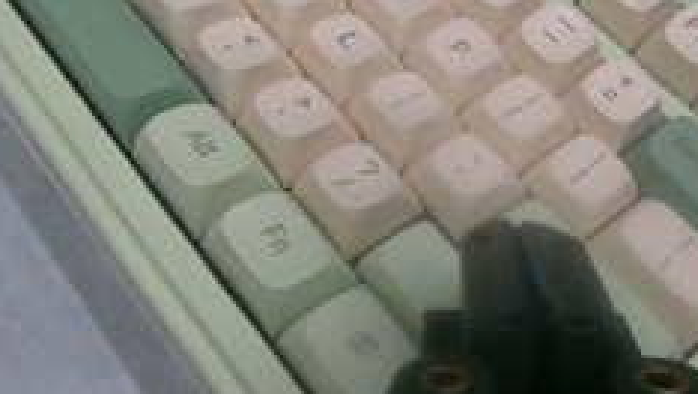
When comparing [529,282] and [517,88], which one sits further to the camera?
[517,88]

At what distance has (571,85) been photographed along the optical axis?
0.135m

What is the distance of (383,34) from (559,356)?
0.091 m

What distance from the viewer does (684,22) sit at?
13.8 centimetres

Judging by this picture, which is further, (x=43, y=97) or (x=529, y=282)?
(x=43, y=97)

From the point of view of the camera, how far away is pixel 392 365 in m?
0.100

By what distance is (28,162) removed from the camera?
0.152 m

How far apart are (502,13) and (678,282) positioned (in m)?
0.069

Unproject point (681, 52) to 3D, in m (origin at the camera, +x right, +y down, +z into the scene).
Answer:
(0.073, -0.032, 0.135)

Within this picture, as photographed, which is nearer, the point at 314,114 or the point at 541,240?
the point at 541,240

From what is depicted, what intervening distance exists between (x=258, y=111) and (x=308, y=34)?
0.077 feet

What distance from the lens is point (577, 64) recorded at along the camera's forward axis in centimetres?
13.5

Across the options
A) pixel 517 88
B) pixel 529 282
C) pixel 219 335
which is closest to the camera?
pixel 529 282

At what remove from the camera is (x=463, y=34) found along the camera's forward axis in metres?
0.140

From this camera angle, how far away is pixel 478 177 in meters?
0.119

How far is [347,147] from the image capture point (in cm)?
12.2

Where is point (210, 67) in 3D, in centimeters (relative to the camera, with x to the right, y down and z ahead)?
(-2.6, -2.4, 13.3)

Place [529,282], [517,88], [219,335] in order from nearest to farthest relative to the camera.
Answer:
[529,282] < [219,335] < [517,88]

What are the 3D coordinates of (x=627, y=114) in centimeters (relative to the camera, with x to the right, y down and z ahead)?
(5.7, -1.7, 12.6)

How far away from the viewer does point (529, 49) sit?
0.136 meters

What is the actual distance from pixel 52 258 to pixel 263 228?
0.171 ft

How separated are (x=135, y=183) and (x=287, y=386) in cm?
4.8
